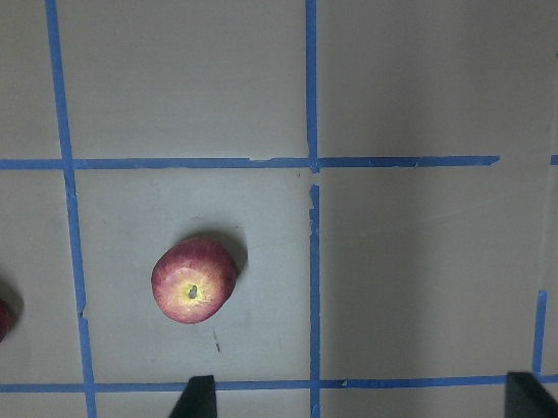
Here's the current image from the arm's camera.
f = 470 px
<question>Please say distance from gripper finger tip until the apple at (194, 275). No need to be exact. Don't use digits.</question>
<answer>twenty-nine centimetres</answer>
